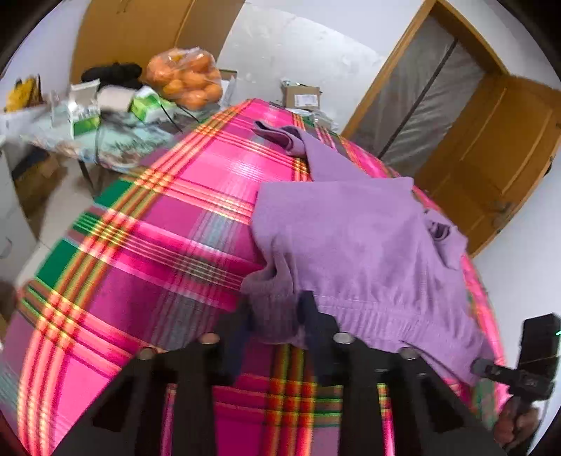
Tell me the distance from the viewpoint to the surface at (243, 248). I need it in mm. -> 160 millimetres
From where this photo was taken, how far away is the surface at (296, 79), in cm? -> 105.8 centimetres
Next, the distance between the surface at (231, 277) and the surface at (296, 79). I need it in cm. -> 138.0 centimetres
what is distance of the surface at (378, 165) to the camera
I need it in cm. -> 52.9 centimetres
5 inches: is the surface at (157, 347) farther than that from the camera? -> no
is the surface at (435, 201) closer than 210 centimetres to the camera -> yes
